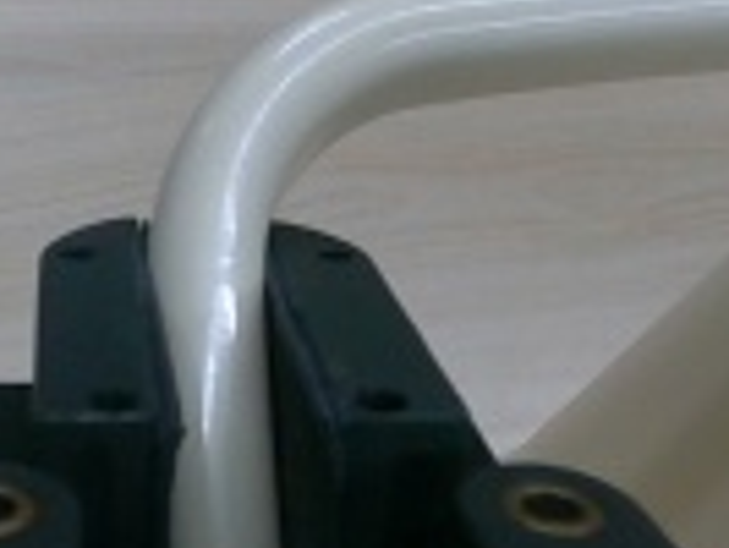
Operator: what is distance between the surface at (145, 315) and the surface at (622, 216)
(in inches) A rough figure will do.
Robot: 10 inches
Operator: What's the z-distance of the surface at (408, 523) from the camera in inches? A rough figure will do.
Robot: 3 inches
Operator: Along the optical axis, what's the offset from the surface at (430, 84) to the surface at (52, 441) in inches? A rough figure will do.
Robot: -1 inch
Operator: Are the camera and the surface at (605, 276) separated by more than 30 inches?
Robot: no
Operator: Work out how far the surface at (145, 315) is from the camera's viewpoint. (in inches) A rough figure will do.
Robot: 3 inches
